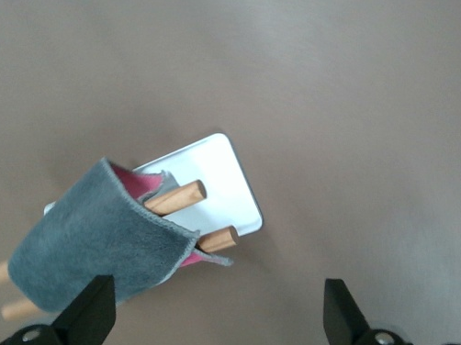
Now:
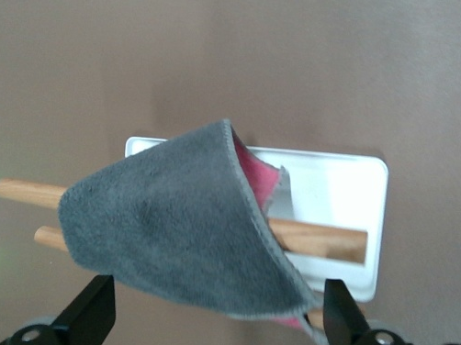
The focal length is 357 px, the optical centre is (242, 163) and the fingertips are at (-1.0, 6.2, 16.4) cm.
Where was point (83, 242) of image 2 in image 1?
[39, 289]
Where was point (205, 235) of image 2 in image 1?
[110, 232]
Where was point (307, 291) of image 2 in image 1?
[184, 231]
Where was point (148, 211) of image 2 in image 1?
[70, 239]
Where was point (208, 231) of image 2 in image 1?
[111, 228]
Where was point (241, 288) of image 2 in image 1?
[150, 252]
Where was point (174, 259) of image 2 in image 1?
[104, 260]
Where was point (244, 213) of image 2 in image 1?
[126, 206]
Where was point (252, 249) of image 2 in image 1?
[140, 224]
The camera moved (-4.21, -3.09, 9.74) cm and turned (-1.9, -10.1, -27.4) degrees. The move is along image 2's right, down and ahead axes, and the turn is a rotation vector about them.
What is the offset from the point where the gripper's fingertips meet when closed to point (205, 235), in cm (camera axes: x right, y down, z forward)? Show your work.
Same point in image 1: (110, 232)
Lens distortion: small
Without the rotation = (110, 232) rotated by (1.9, 10.1, 27.4) degrees = (163, 167)
Shift in y = 167 - 235 = -68 px
Pixels from centre = 167 - 163 = 4 px
Depth = (focal length * move down - pixels from centre * move ahead) / shift = (357 * (-3.09) - 4 * 9.74) / (-68) = (-1103.13 - 38.96) / (-68) = -1142.09 / (-68) = 16.8 cm
Right of the camera = (x - centre x) * depth / focal length = (205 - 242) * 16.8 / 357 = -1.7 cm
Down from the camera = (y - centre y) * depth / focal length = (235 - 163) * 16.8 / 357 = 3.4 cm
From the fingertips = (right, down, depth) - fingertips = (-1.7, 3.4, 16.8) - (-1.0, 6.2, 16.4) = (-0.7, -2.8, 0.4) cm
Would closing now pinch that exact spot? no
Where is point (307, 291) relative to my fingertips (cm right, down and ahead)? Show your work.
Same point in image 1: (184, 231)
Lens distortion: small
Without the rotation = (184, 231) rotated by (1.9, 10.1, 27.4) degrees = (224, 199)
Shift in y = 199 - 291 = -92 px
Pixels from centre = 199 - 163 = 36 px
Depth = (focal length * move down - pixels from centre * move ahead) / shift = (357 * (-3.09) - 36 * 9.74) / (-92) = (-1103.13 - 350.64) / (-92) = -1453.77 / (-92) = 15.8 cm
Right of the camera = (x - centre x) * depth / focal length = (307 - 242) * 15.8 / 357 = 2.9 cm
Down from the camera = (y - centre y) * depth / focal length = (291 - 163) * 15.8 / 357 = 5.7 cm
From the fingertips = (right, down, depth) - fingertips = (2.9, 5.7, 15.8) - (-1.0, 6.2, 16.4) = (3.9, -0.5, -0.6) cm
Would closing now pinch that exact spot? maybe
